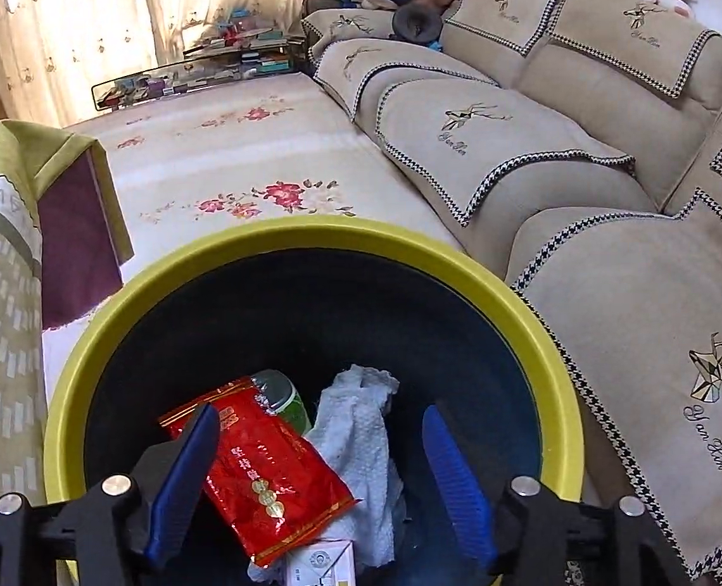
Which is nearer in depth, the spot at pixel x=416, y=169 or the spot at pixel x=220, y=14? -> That would be the spot at pixel x=416, y=169.
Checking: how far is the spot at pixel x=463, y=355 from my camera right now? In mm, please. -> 212 mm from the camera.
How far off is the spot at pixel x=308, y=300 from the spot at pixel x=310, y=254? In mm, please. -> Around 31 mm, point to point.
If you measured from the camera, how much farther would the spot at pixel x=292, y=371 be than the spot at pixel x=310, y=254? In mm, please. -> Around 48 mm deeper.
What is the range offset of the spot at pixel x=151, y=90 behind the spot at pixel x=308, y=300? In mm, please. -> It's 1606 mm farther away.
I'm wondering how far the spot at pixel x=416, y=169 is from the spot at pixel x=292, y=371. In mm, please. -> Roughly 844 mm in a straight line.
